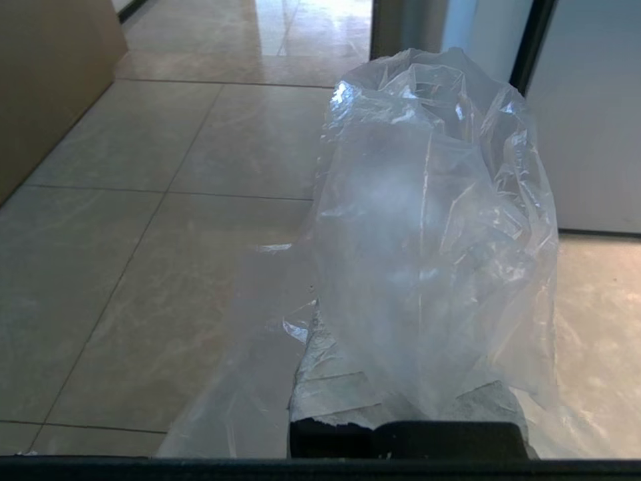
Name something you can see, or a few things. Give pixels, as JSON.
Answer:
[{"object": "trash bag", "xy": [429, 235]}]

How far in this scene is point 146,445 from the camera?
28.25 inches

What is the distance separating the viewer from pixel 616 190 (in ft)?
3.009

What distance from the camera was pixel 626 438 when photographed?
2.273 feet

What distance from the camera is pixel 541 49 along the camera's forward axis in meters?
0.723

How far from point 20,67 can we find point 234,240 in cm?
75.4

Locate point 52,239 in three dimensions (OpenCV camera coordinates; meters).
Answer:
(-0.635, -0.002, 1.055)

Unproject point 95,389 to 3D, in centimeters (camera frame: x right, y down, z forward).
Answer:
(-40.3, 26.6, 79.1)

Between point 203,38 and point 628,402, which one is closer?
point 628,402

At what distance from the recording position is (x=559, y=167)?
887 millimetres

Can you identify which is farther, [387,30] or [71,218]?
[387,30]

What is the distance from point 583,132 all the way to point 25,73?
1.382 meters

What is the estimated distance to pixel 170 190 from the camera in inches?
46.18

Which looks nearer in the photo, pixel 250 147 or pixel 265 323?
pixel 265 323

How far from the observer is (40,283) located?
0.962m

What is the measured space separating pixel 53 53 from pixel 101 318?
87.0cm

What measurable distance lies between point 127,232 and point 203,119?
1.687ft

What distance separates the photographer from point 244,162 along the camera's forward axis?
1254mm
